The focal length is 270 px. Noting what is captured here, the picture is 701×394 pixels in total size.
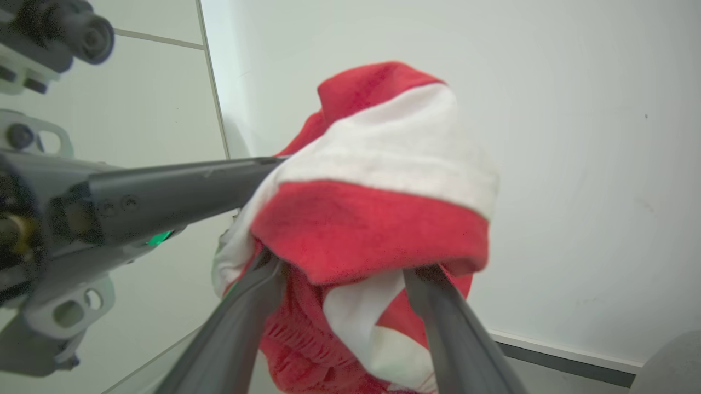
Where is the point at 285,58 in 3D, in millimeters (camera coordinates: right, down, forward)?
(-192, -481, 785)

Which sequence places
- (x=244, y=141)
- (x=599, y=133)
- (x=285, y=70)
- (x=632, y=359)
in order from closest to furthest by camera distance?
(x=599, y=133) → (x=632, y=359) → (x=285, y=70) → (x=244, y=141)

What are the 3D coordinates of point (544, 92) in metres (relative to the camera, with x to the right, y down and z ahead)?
(0.376, -0.245, 0.498)

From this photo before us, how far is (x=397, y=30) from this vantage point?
602 mm

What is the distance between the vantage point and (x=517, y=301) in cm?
64.5

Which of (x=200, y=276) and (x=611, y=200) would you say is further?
(x=200, y=276)

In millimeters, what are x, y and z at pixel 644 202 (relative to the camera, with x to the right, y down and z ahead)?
(547, -32, 463)

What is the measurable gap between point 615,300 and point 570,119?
0.391 metres

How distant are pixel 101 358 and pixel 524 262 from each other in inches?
40.06

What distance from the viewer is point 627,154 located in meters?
0.458

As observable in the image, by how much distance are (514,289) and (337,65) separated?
728 millimetres

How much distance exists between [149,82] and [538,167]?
0.961 meters

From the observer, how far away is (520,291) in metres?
0.635

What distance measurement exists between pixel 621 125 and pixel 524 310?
0.441 metres

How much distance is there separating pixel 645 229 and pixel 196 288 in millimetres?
1087

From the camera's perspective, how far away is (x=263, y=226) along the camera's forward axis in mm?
90

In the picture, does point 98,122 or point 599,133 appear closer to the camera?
point 599,133

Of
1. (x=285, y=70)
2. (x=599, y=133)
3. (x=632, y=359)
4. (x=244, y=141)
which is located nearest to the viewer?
(x=599, y=133)

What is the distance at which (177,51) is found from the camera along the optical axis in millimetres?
736

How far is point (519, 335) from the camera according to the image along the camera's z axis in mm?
667

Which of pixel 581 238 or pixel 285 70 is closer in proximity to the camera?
pixel 581 238

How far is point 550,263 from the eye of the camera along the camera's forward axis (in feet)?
1.908

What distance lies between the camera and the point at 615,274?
0.520 metres
